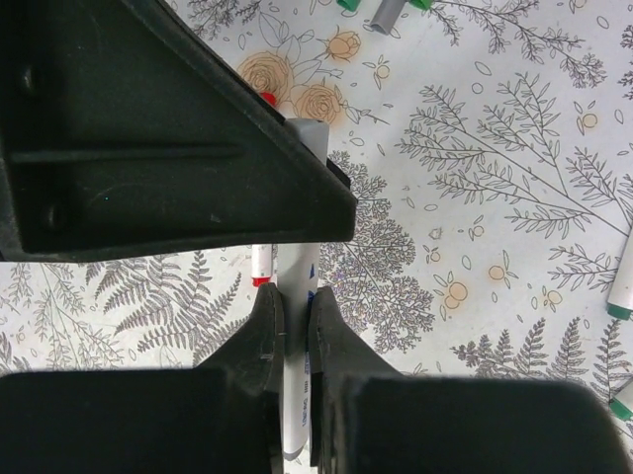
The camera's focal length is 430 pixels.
Query: Estimate the real-world distance between the spot at pixel (439, 361) and the spot at pixel (355, 22).
Result: 21.4cm.
Query: Please report the distance between the lens and the spot at pixel (36, 261).
Result: 9.2cm.
Query: What's the distance between the spot at pixel (548, 154) and the spot at pixel (594, 310)?
Result: 9.1cm.
Query: So how far away from us is the spot at pixel (548, 154) in this picture?
Result: 24.3cm.
Query: depth of the spot at pixel (439, 361)
Result: 26.1cm.
Query: Estimate the camera's range to the spot at pixel (431, 372).
Result: 26.3cm.
Query: Give me the range from the camera to the spot at pixel (355, 22).
Result: 26.2cm.
Query: What's the depth of the spot at pixel (272, 21) in this frame?
Result: 27.3cm.
